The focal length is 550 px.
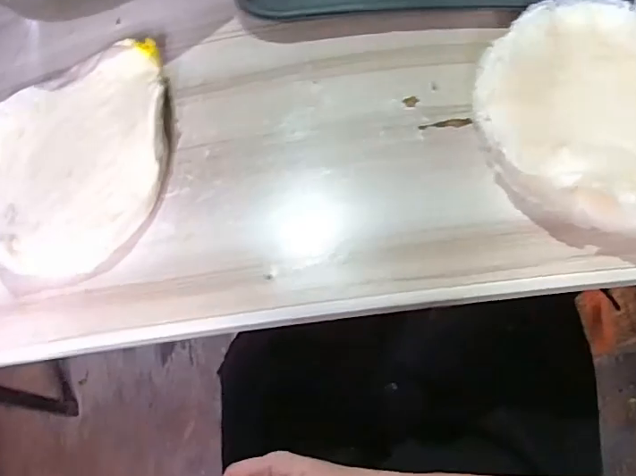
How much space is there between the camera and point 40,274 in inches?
15.81

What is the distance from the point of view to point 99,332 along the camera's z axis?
401 mm

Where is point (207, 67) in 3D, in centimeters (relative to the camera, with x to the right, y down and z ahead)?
(-10.5, -15.3, 47.1)

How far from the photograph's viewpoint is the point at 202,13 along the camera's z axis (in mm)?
497

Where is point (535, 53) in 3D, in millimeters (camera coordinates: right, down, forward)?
(156, -148, 383)

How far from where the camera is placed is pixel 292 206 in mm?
402

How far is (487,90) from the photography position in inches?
15.15

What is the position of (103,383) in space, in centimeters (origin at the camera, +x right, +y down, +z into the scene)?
(-49.5, 29.2, 113.3)

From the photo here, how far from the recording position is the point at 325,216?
15.56 inches

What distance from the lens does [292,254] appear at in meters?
0.39

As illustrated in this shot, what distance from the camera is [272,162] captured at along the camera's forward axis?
16.53 inches

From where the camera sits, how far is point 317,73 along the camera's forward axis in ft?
1.47

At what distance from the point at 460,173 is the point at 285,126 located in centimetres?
14.3
